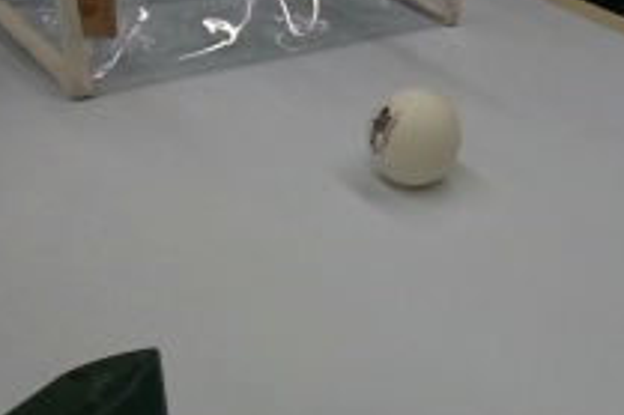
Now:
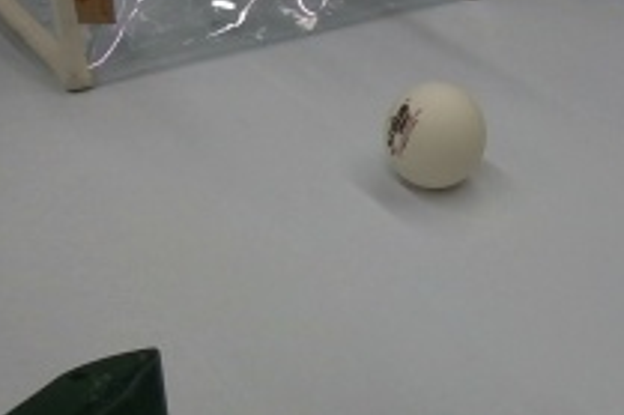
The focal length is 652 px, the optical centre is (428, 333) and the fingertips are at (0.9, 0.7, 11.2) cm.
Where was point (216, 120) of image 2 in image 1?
[210, 126]
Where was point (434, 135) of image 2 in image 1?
[412, 134]
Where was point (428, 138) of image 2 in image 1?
[407, 137]
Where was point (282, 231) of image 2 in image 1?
[271, 220]
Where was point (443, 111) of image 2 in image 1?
[420, 113]
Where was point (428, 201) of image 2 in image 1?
[408, 198]
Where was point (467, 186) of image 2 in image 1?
[444, 185]
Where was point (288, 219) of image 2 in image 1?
[276, 210]
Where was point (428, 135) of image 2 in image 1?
[407, 134]
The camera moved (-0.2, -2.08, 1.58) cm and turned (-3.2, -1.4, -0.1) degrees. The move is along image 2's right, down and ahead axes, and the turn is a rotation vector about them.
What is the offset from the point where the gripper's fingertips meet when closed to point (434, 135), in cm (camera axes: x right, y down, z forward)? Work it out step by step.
Same point in image 1: (412, 134)
Lens distortion: small
Corrected for the turn = (412, 134) rotated by (3.2, 1.4, 0.1) degrees = (428, 94)
Shift in y = 94 - 135 = -41 px
Pixels from centre = 94 - 333 = -239 px
Depth = (focal length × move down - pixels from centre × move ahead) / shift = (652 × (-2.08) - (-239) × 1.58) / (-41) = (-1356.16 - (-377.62)) / (-41) = -978.54 / (-41) = 23.9 cm
Right of the camera = (x - centre x) × depth / focal length = (434 - 428) × 23.9 / 652 = 0.2 cm
Down from the camera = (y - centre y) × depth / focal length = (135 - 333) × 23.9 / 652 = -7.3 cm
From the fingertips = (right, down, depth) - fingertips = (0.2, -7.3, 23.9) - (0.9, 0.7, 11.2) = (-0.7, -8.0, 12.7) cm
Would closing now pinch that exact spot? no
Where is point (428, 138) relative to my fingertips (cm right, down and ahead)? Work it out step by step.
Same point in image 1: (407, 137)
Lens distortion: small
Corrected for the turn = (407, 137) rotated by (3.2, 1.4, 0.1) degrees = (423, 97)
Shift in y = 97 - 138 = -41 px
Pixels from centre = 97 - 333 = -236 px
Depth = (focal length × move down - pixels from centre × move ahead) / shift = (652 × (-2.08) - (-236) × 1.58) / (-41) = (-1356.16 - (-372.88)) / (-41) = -983.28 / (-41) = 24.0 cm
Right of the camera = (x - centre x) × depth / focal length = (428 - 428) × 24.0 / 652 = 0.0 cm
Down from the camera = (y - centre y) × depth / focal length = (138 - 333) × 24.0 / 652 = -7.2 cm
From the fingertips = (right, down, depth) - fingertips = (0.0, -7.2, 24.0) - (0.9, 0.7, 11.2) = (-0.9, -7.9, 12.8) cm
Would closing now pinch that exact spot? no
